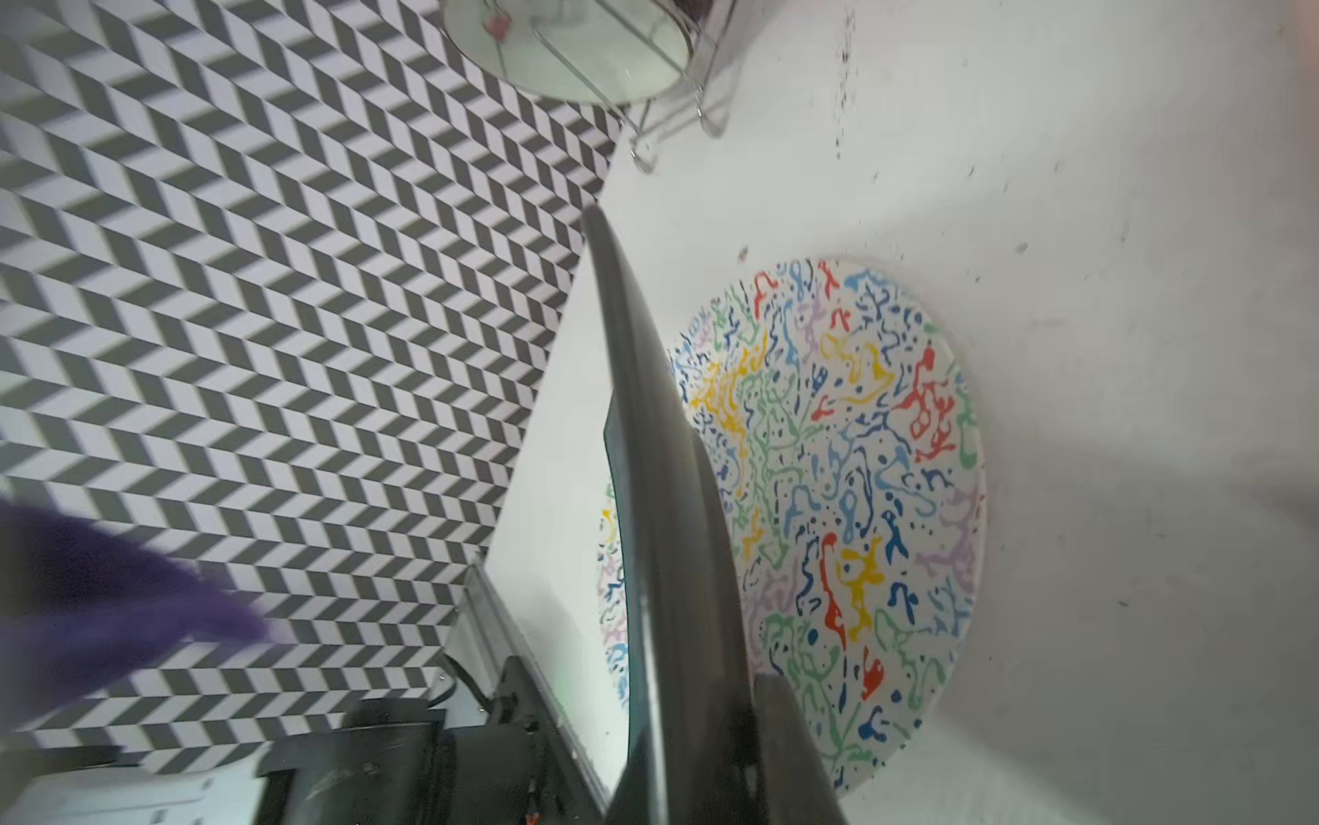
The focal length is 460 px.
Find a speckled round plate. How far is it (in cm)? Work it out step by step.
Position in the image: (841, 499)
Edges: (789, 262), (914, 731)
Apparent span = √((914 - 789)² + (731 - 262)²) = 485 px
Actual span ≈ 19.9 cm
Distance = focal length · actual span / apparent span = 460 · 19.9 / 485 = 18.9 cm
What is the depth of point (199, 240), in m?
0.41
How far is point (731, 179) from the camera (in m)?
0.33
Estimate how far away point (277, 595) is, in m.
0.47
